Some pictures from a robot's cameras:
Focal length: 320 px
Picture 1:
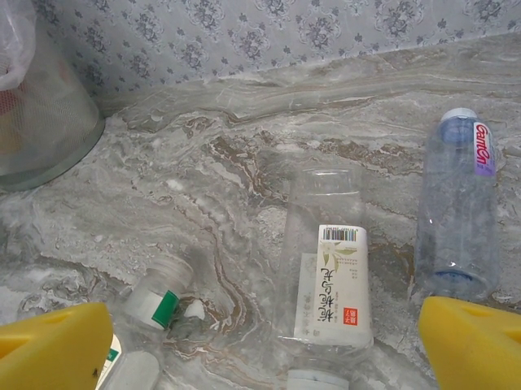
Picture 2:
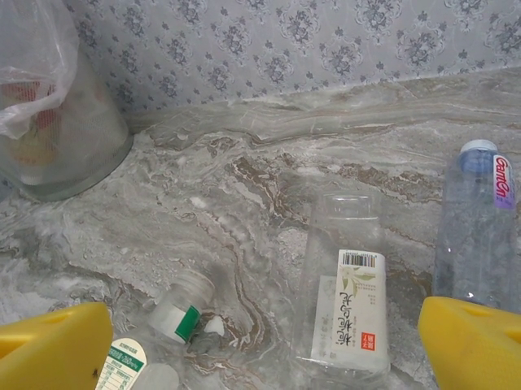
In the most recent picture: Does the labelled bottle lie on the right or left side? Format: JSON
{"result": "right"}
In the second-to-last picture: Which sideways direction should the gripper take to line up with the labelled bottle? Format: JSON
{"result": "right"}
